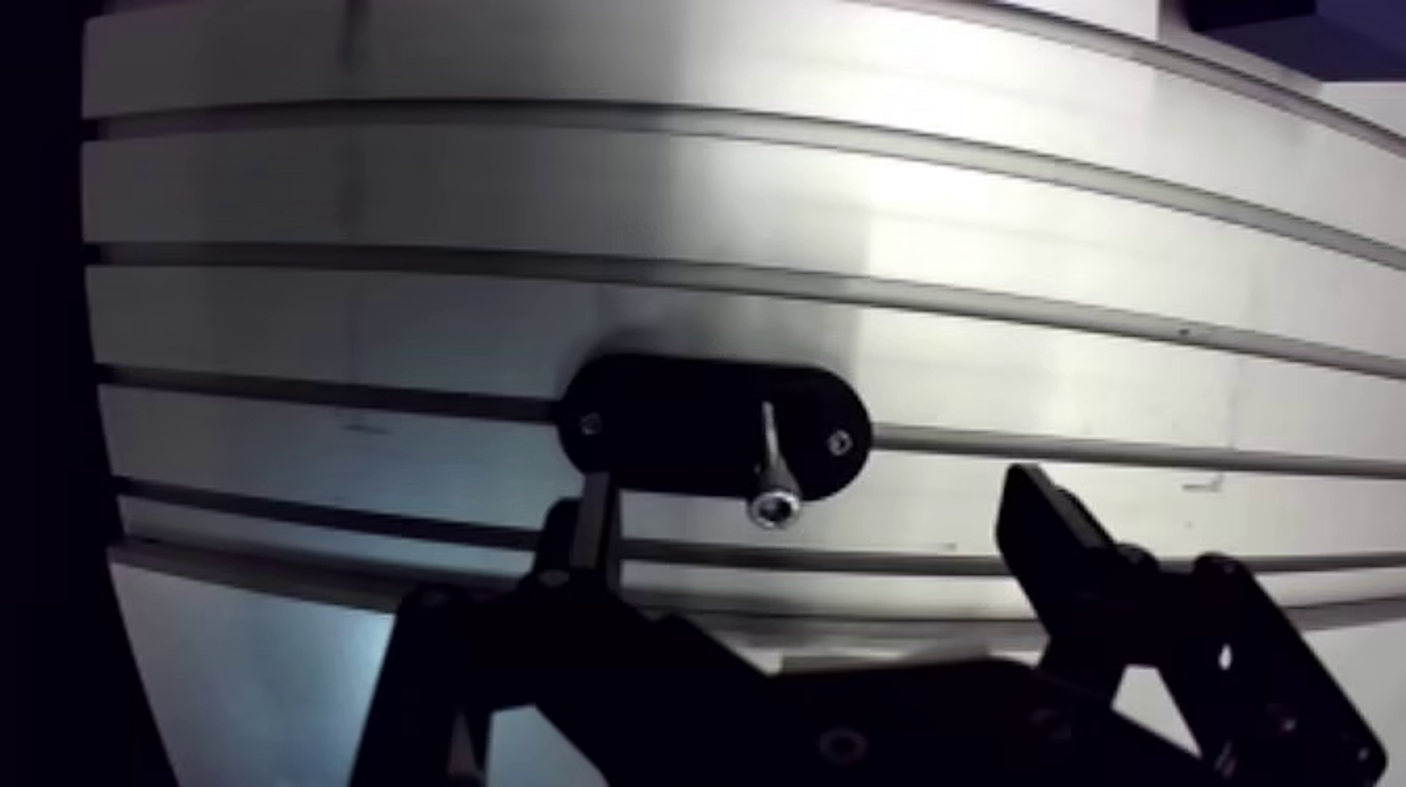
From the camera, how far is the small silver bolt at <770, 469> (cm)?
about 23.1 cm

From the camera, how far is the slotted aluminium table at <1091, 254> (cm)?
about 25.1 cm

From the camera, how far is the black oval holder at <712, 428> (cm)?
about 25.9 cm

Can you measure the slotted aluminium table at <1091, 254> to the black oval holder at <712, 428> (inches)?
about 5.8 in

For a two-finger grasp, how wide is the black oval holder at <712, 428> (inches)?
about 1.7 in

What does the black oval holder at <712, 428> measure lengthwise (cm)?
about 10.5 cm

